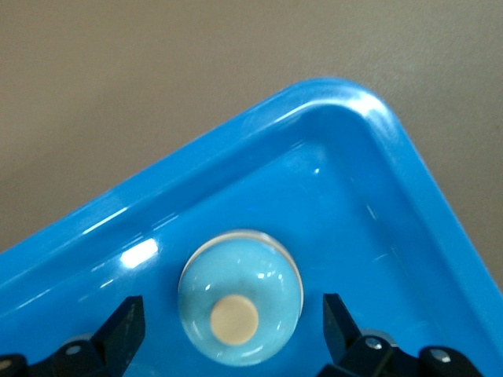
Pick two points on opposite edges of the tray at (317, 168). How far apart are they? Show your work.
Actual span ≈ 18.5 cm
Edges: (48, 227), (460, 227)
Span in the image = 460 − 48 = 412 px
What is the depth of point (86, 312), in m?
0.167
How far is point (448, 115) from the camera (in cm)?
16.7
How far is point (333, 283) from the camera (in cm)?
16.4
